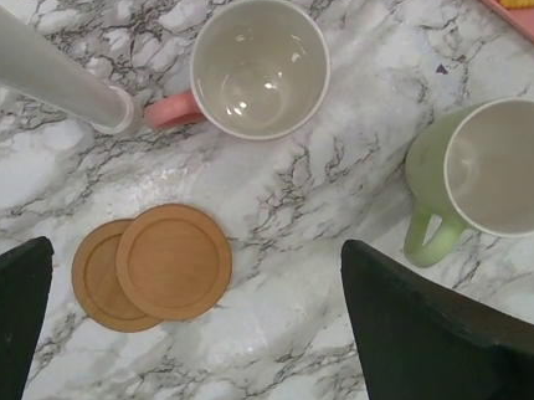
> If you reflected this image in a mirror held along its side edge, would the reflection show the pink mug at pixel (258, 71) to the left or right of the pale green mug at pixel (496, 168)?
right
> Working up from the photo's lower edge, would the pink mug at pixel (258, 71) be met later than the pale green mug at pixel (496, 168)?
yes
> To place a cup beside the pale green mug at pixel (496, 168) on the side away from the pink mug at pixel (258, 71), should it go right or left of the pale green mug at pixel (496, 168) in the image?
right
